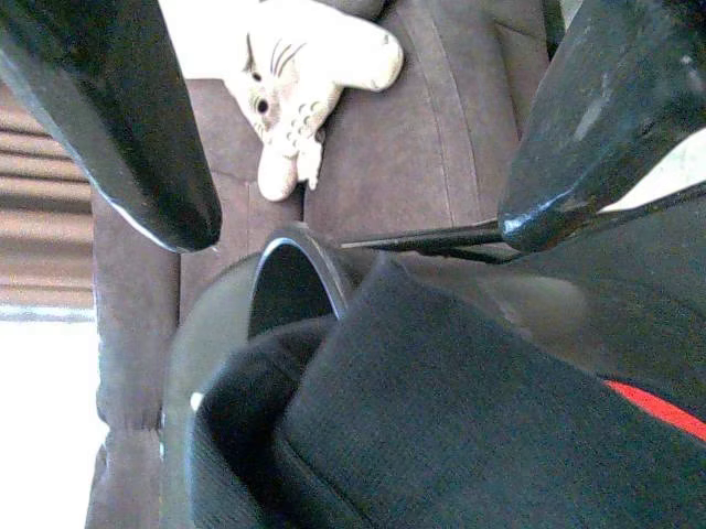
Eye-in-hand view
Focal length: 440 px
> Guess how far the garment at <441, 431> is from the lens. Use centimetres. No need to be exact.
8 cm
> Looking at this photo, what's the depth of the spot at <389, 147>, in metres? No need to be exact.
0.58 m
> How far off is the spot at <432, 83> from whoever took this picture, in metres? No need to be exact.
0.56 m
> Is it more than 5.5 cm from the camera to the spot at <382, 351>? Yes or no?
yes
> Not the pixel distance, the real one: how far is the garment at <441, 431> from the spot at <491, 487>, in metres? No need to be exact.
0.01 m
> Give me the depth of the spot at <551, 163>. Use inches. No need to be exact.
3 in
